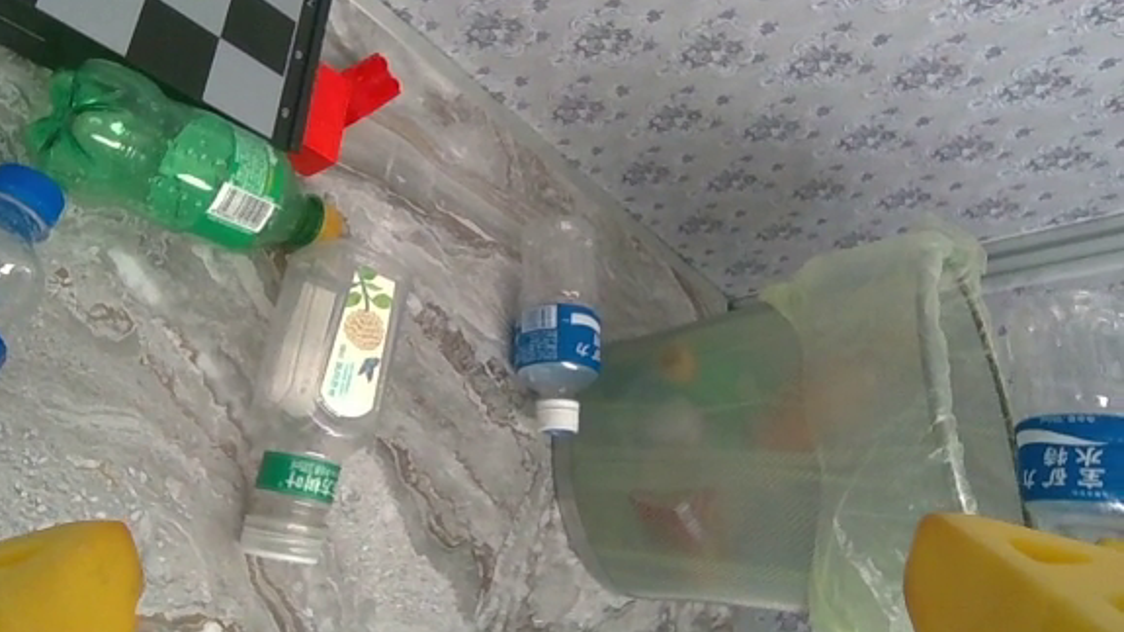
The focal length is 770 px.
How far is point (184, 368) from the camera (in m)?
0.384
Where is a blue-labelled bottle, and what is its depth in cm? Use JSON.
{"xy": [558, 355], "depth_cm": 54.8}
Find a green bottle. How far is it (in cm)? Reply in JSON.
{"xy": [122, 145], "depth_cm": 32.5}
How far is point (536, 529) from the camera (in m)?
0.564
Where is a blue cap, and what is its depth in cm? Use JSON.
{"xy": [18, 182], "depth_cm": 30.7}
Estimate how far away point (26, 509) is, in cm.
31.6
